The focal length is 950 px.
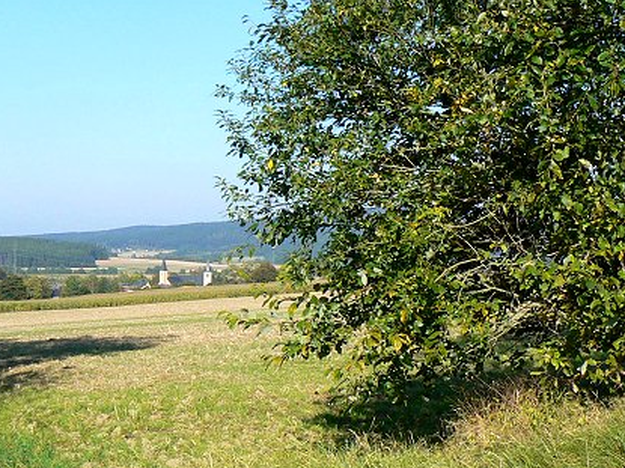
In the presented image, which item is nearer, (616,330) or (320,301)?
(616,330)

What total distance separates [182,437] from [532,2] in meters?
8.38

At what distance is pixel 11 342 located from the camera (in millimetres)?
32812

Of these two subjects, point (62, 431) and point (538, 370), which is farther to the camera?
point (62, 431)

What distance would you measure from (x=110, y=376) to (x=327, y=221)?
13.2m

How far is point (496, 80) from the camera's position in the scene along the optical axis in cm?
845

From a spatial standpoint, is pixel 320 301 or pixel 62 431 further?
pixel 62 431

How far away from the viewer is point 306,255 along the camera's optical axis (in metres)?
9.42

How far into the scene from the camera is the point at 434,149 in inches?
344

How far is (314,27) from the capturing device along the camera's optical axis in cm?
980

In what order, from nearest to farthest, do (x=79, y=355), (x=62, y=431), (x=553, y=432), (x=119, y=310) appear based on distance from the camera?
(x=553, y=432)
(x=62, y=431)
(x=79, y=355)
(x=119, y=310)

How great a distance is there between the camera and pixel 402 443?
32.5 ft

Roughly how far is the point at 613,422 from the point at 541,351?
3.02 ft

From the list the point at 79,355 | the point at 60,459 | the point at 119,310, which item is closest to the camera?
the point at 60,459

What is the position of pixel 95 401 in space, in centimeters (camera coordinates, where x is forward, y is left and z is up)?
(1743, 404, -312)

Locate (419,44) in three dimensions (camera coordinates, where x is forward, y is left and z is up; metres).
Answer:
(9.22, -1.02, 1.81)

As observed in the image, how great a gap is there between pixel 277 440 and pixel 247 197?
170 inches

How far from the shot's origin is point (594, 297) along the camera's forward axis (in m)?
7.49

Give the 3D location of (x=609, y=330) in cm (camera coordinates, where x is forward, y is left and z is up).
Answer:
(759, -238, -78)

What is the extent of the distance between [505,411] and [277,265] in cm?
277

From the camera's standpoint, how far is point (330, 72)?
9.46 m

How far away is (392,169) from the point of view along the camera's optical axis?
9014mm

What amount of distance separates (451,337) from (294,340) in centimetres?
150
